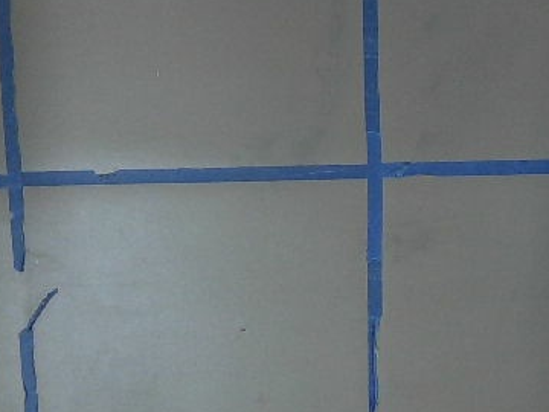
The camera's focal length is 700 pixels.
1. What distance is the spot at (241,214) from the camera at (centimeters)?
49.2 centimeters.
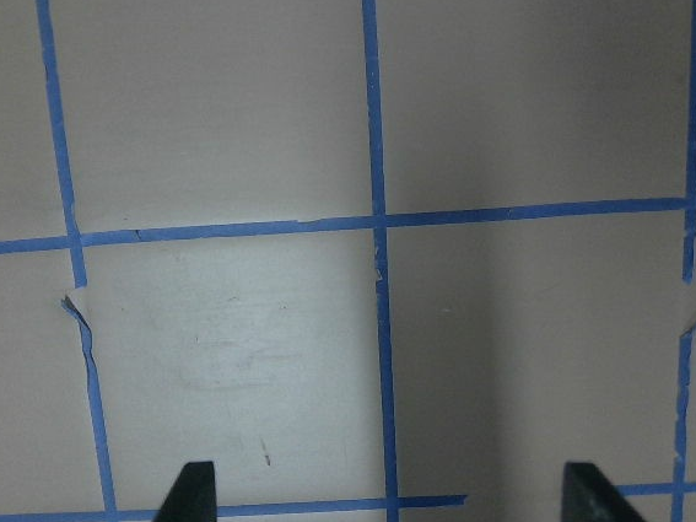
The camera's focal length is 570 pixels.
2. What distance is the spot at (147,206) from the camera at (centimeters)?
44.4 centimeters.
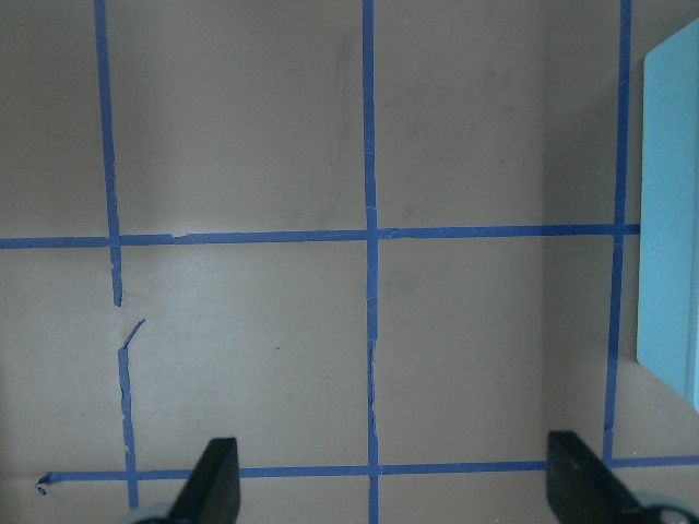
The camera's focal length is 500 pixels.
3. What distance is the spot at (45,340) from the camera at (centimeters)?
49.5 centimeters.
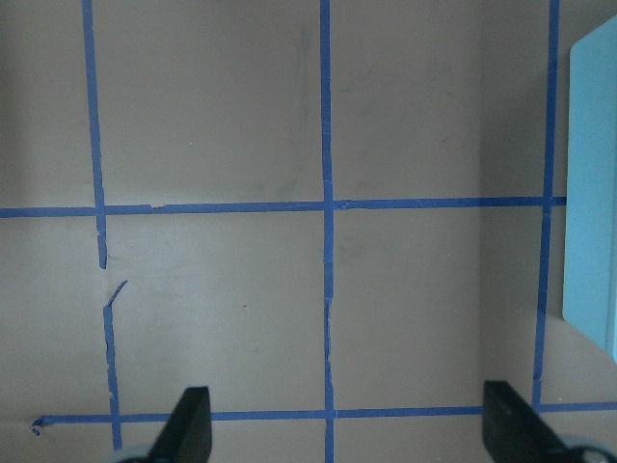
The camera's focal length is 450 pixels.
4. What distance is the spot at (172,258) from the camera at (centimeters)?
48.9 centimeters.
